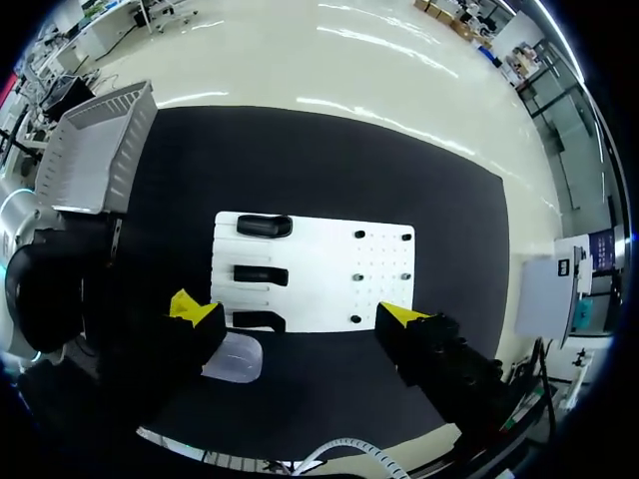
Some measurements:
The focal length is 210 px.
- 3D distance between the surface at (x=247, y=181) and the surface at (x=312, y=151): 10.8 centimeters
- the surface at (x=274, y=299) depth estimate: 26.3 centimeters
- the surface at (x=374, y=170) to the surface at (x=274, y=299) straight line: 24.8 centimeters
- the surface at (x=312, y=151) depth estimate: 30.6 centimeters
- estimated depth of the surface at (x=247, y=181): 28.5 centimeters
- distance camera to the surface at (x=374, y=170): 31.8 centimeters
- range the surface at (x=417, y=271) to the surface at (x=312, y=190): 21.2 centimeters
